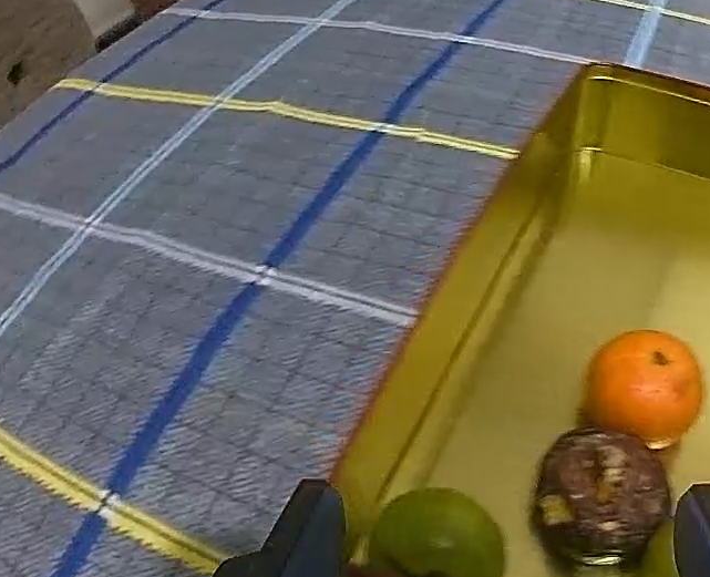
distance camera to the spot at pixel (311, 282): 26.5cm.
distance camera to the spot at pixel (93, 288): 27.9cm.
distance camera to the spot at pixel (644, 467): 16.6cm.
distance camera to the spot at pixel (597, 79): 26.7cm.
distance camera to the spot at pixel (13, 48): 133.9cm.
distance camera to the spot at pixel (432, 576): 14.8cm.
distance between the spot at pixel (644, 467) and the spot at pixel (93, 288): 22.6cm.
